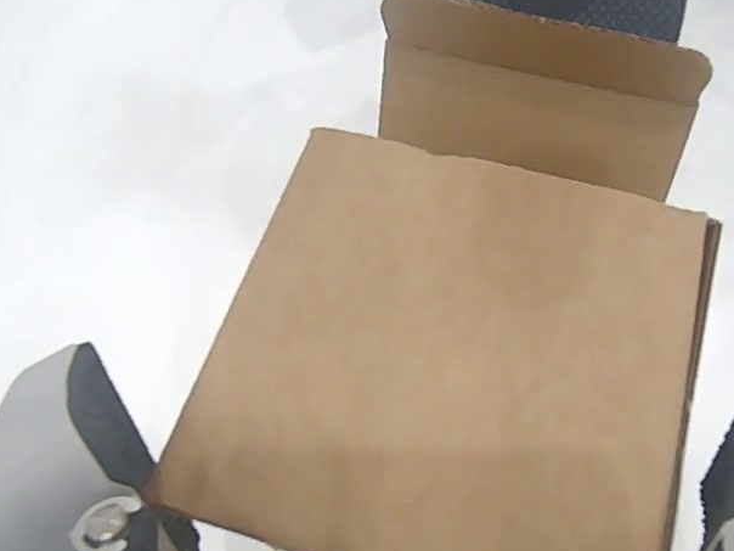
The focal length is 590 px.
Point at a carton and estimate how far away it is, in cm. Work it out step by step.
Position in the image: (462, 281)
Opposite edges: (266, 233), (696, 364)
Apparent span = √((696 − 266)² + (364 − 233)²) = 450 px
Physical span ≈ 8.3 cm
Depth = focal length × physical span / apparent span = 590 × 8.3 / 450 = 10.9 cm
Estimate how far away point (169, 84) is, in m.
0.23
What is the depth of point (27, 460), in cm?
8.0
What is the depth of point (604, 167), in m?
0.12
